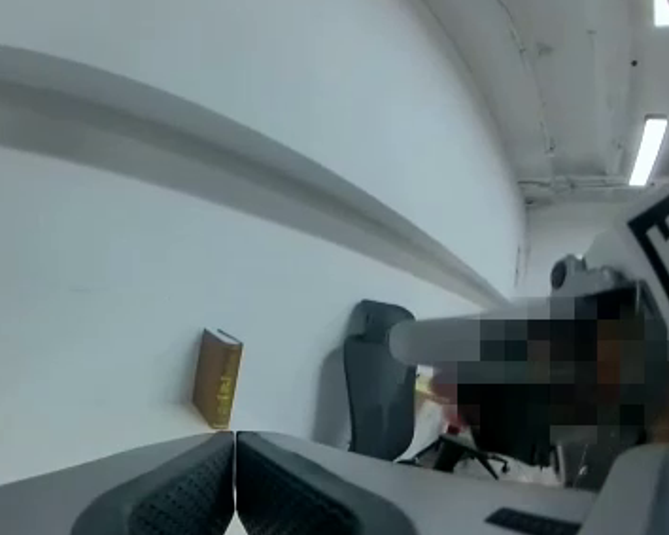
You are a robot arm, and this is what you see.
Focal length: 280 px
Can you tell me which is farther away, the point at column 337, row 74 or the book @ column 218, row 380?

the point at column 337, row 74

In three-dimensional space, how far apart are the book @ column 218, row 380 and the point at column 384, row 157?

93.0 cm

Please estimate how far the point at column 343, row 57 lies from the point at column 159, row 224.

82.6 cm

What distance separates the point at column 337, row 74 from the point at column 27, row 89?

87.2 cm

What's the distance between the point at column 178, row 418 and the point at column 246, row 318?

34.3 cm

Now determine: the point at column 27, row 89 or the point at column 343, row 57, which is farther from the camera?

the point at column 343, row 57

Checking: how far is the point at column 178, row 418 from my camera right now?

56.0 cm

